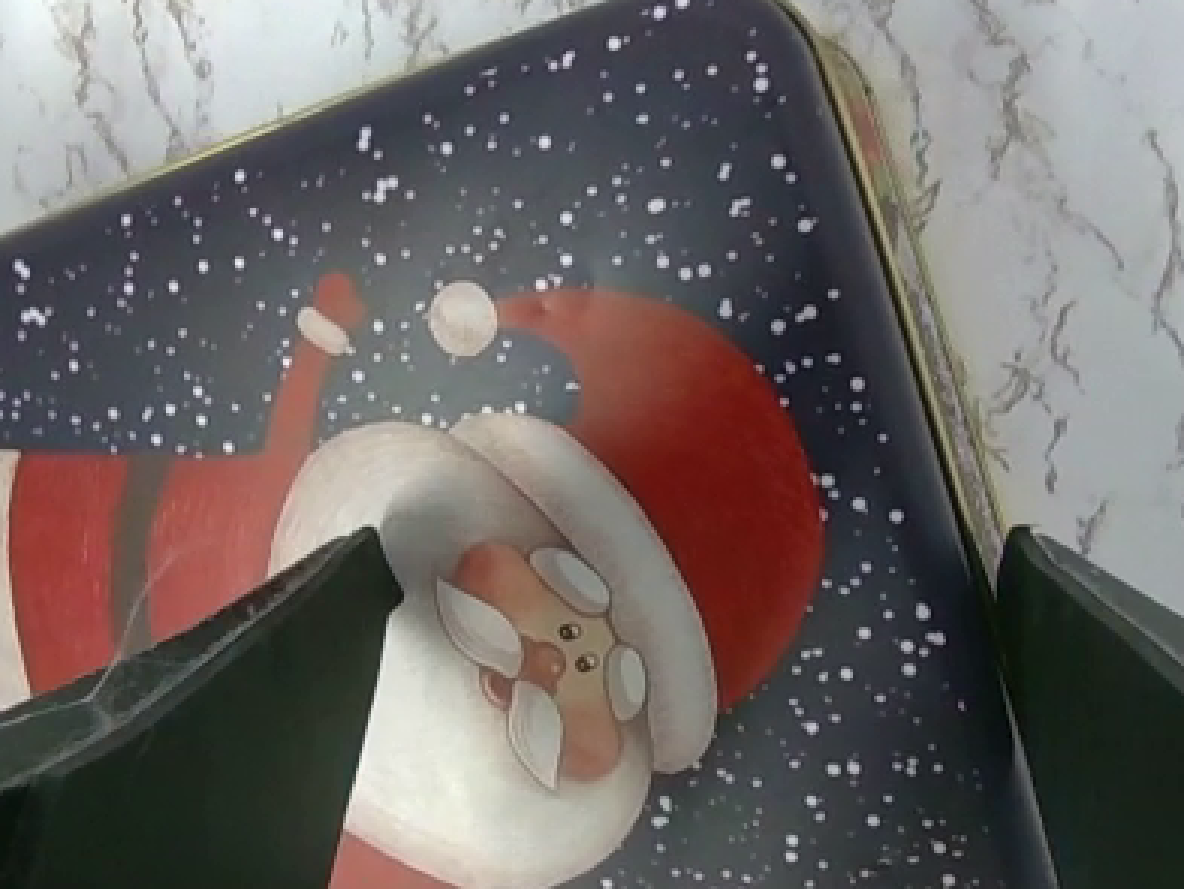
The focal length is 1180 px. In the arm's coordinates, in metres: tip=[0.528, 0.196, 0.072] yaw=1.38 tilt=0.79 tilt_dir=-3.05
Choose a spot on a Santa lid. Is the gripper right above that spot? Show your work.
Santa lid: at (676, 477)
Spot straight below the gripper: (684, 567)
Error right in the picture ≈ 0.001 m
Error up in the picture ≈ 0.014 m
Picture right, in the arm's axes = (cos(yaw), sin(yaw)) = (cos(1.38), sin(1.38)) = (0.190, 0.982)
Picture up, in the arm's axes = (-sin(yaw), cos(yaw)) = (-0.982, 0.190)
Move = error right × picture right + error up × picture up = 0.001 × (0.190, 0.982) + 0.014 × (-0.982, 0.190) = (-0.014, 0.004) m
Goal = tip + move = (0.528, 0.196) + (-0.014, 0.004) = (0.514, 0.200) m
Length of the move = √((-0.014)² + 0.004²) = 0.015 m
Lined up (within 0.02 m)? 0.015 < 0.02, so yes
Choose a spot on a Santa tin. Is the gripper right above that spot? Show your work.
Santa tin: at (540, 311)
Spot straight below the gripper: (684, 567)
Error right in the picture ≈ -0.014 m
Error up in the picture ≈ 0.033 m
Picture right, in the arm's axes = (cos(yaw), sin(yaw)) = (cos(1.38), sin(1.38)) = (0.190, 0.982)
Picture up, in the arm's axes = (-sin(yaw), cos(yaw)) = (-0.982, 0.190)
Move = error right × picture right + error up × picture up = -0.014 × (0.190, 0.982) + 0.033 × (-0.982, 0.190) = (-0.035, -0.007) m
Goal = tip + move = (0.528, 0.196) + (-0.035, -0.007) = (0.493, 0.189) m
Length of the move = √((-0.035)² + (-0.007)²) = 0.036 m
Lined up (within 0.02 m)? 0.036 ≥ 0.02, so no
